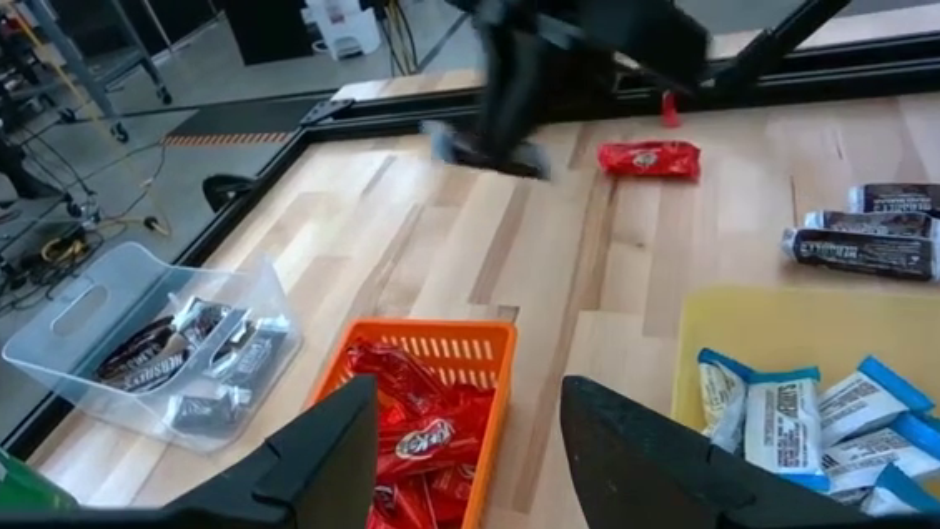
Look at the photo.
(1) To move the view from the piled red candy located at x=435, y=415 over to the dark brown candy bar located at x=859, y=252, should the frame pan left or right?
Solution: Right
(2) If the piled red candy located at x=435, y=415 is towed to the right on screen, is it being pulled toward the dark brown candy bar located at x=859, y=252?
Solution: Yes
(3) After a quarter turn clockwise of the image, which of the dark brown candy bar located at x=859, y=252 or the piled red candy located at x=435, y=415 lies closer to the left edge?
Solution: The piled red candy
